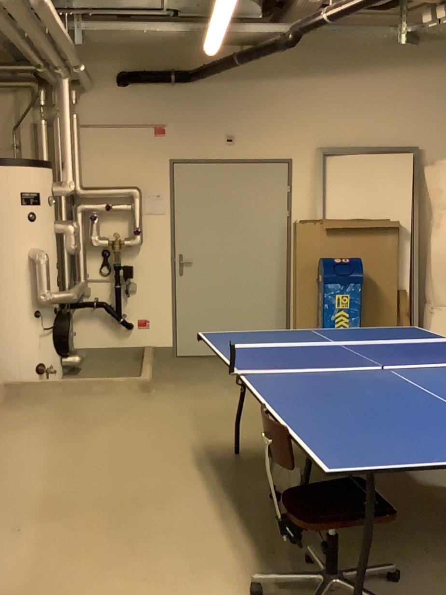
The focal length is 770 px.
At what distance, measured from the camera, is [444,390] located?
3316mm

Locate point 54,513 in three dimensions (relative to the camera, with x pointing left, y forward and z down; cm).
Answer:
(85, 385, 109)

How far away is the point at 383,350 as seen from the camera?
3.83m

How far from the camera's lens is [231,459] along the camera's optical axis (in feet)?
15.2

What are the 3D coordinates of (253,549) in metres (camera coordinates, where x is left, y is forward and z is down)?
(-0.14, 3.46, 1.15)

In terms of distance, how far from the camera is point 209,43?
505cm

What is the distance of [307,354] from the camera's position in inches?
148

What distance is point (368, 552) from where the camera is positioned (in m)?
3.42

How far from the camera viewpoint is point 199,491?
13.6 ft

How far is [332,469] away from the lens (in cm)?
244

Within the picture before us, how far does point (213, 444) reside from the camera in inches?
193
